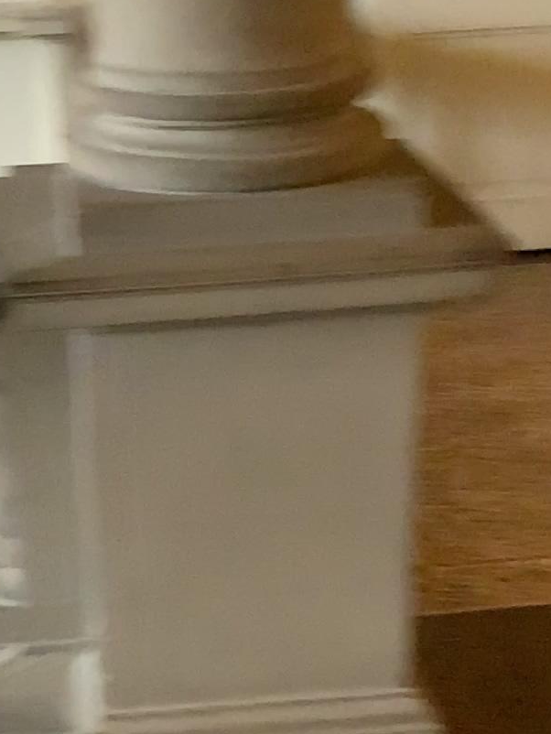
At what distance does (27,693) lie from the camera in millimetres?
2426

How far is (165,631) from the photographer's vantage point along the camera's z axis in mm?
2178

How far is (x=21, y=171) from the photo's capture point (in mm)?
2153

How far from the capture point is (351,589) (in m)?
2.19

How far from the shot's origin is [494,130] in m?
4.92

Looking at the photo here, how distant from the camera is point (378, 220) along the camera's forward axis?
1988mm

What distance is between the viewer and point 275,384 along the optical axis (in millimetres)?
2054

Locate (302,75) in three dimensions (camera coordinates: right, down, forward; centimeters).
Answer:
(3, -38, 197)

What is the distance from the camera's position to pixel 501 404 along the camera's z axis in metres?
3.81

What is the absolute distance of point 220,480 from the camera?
2.10 metres
